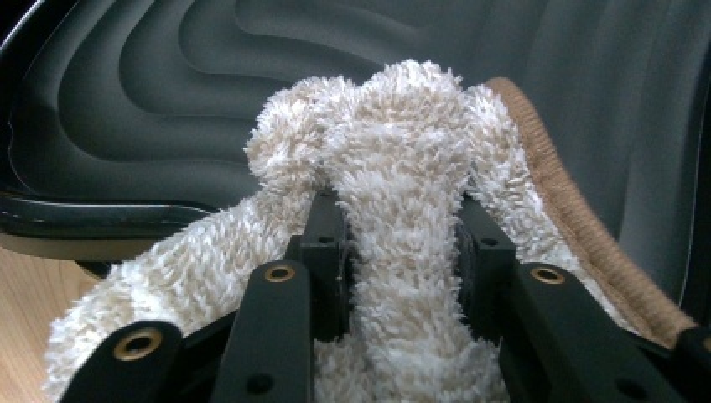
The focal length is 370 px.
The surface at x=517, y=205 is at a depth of 10.1 centimetres.
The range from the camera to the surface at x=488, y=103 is 12.5 centimetres.
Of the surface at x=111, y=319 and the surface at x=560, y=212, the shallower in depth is the surface at x=111, y=319.
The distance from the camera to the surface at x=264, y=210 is 9.8 centimetres.
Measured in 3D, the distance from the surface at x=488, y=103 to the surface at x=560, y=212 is 4.3 centimetres.
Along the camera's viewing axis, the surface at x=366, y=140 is 9.5 centimetres out.
